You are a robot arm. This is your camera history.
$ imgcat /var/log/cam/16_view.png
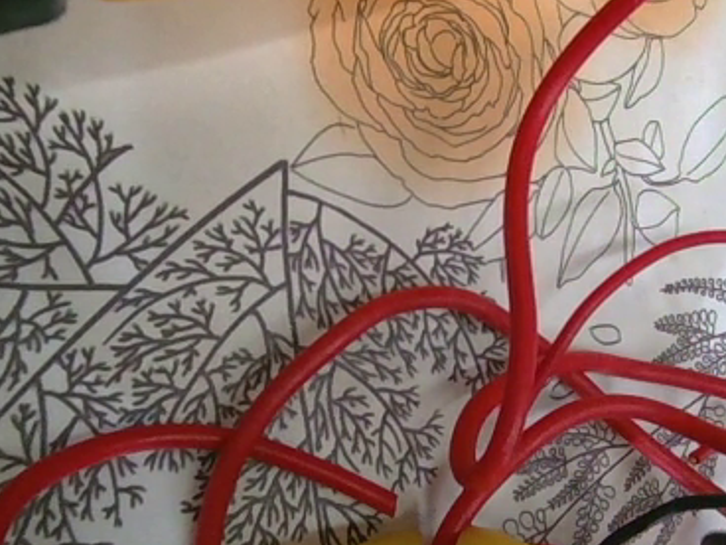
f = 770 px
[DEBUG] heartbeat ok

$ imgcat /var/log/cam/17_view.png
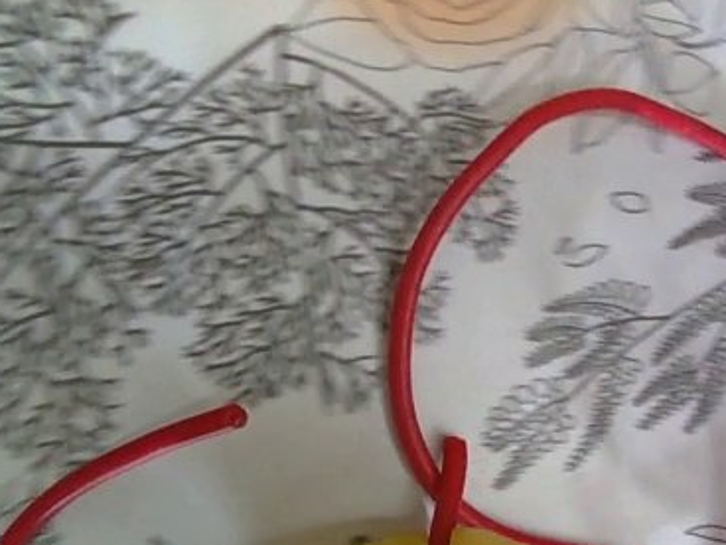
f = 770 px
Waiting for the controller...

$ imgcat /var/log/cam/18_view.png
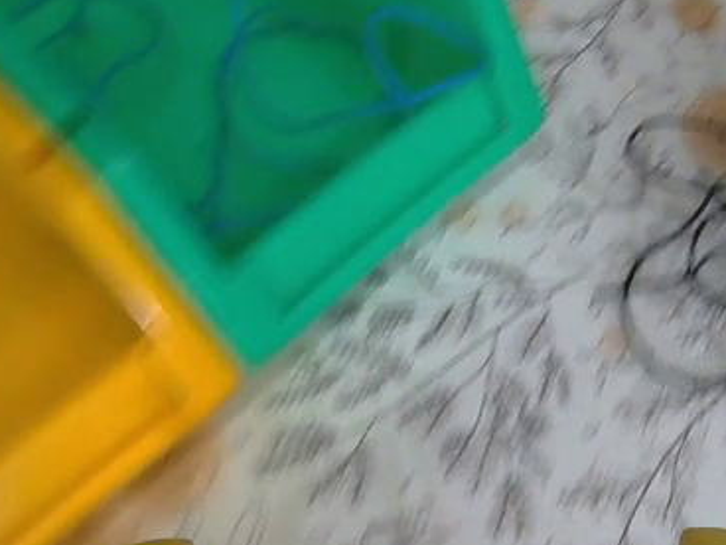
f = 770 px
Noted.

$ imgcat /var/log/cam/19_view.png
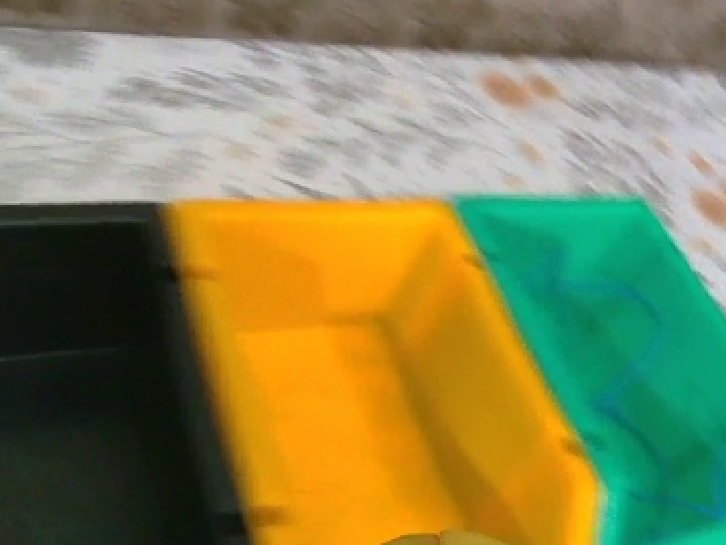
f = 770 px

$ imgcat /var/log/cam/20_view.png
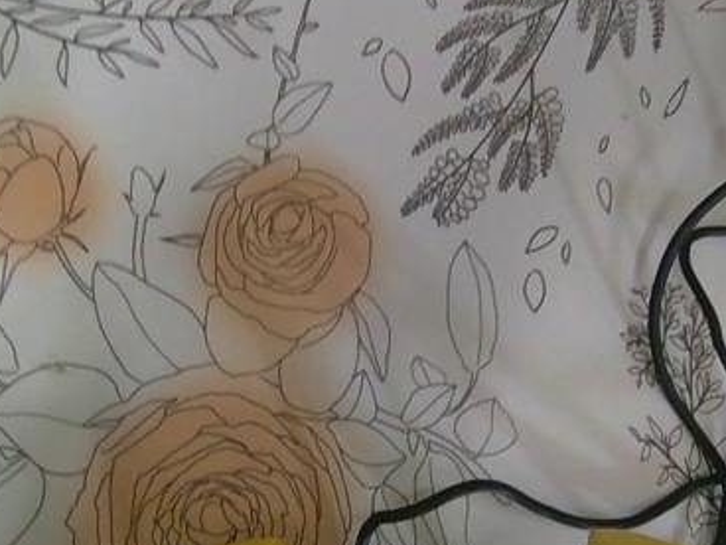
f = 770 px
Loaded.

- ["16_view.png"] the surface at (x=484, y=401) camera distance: 3.9 in.
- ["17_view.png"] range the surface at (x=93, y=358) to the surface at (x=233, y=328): 0.6 in.
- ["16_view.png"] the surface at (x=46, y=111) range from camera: 3.4 in.
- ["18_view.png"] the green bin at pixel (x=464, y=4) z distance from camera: 8.6 in.
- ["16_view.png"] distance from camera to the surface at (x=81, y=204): 3.4 in.
